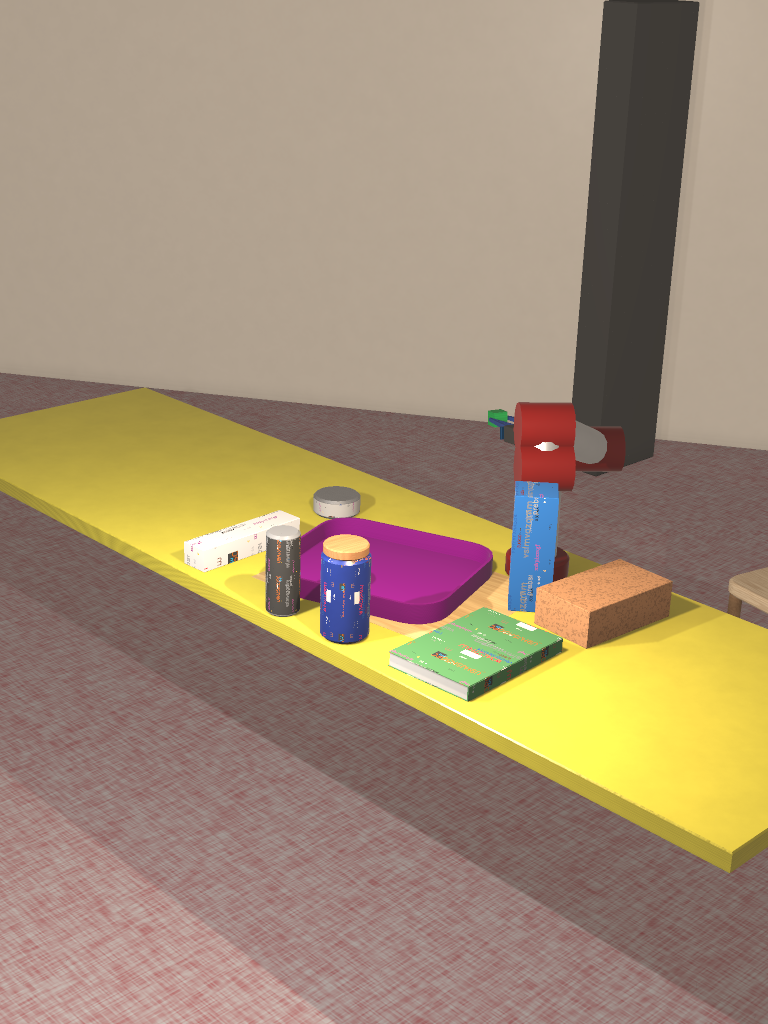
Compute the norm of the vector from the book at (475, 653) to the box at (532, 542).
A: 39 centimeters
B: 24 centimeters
B

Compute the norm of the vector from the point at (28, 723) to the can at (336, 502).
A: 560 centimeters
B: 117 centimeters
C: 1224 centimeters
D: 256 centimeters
B

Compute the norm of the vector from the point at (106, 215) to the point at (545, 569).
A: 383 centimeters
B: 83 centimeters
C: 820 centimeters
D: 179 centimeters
A

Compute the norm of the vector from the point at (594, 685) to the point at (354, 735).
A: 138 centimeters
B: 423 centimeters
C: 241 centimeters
A

